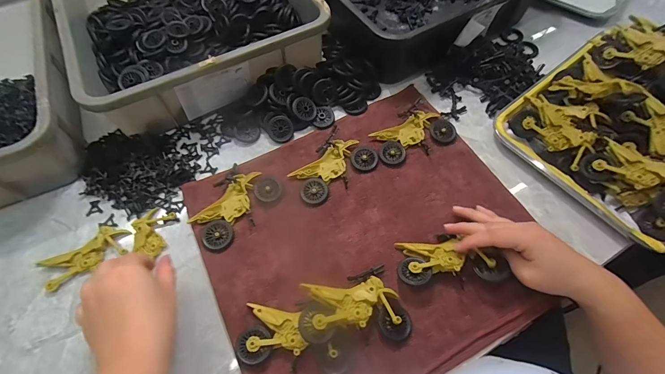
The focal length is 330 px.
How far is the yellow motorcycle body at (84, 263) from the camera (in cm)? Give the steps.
Edges: (46, 291), (131, 232)
Physical size ≈ 12.6 cm
Apparent size = sqrt((131 - 46)^2 + (291 - 232)^2) = 103 px
Depth = focal length * physical size / apparent size = 330 * 12.6 / 103 = 40.4 cm
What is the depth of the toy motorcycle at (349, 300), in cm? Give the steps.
Edges: (299, 320), (411, 320)
Physical size ≈ 11.9 cm
Apparent size = 411 - 299 = 112 px
Depth = focal length * physical size / apparent size = 330 * 11.9 / 112 = 35.1 cm
